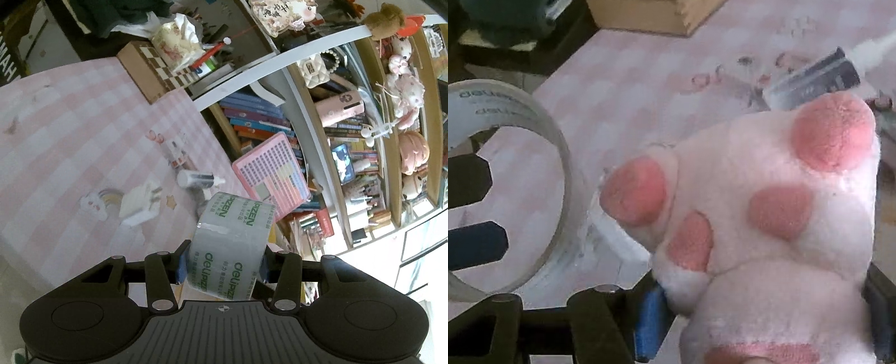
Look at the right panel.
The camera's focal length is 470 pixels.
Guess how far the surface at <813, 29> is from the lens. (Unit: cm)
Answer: Depth: 43.4 cm.
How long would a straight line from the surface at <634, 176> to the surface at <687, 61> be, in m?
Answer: Around 0.367 m.
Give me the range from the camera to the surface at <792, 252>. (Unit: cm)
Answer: 9.8 cm, roughly.
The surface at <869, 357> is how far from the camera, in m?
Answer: It's 0.095 m away.
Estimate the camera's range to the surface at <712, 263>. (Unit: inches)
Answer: The surface at <712, 263> sits about 4.0 in away.
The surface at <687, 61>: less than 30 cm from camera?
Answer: no
